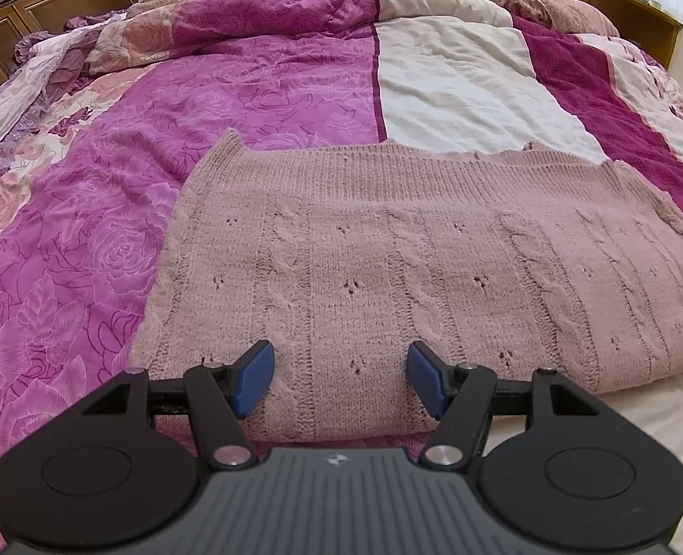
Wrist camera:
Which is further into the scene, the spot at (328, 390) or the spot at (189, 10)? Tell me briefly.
the spot at (189, 10)
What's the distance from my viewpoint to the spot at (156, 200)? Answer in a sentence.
It's 26.4 cm away.
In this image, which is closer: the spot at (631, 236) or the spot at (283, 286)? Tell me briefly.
The spot at (283, 286), I think.
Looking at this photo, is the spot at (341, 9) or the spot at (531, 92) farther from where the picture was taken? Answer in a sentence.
The spot at (341, 9) is farther.
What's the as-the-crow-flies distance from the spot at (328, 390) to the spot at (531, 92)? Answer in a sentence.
They're about 50.7 cm apart.
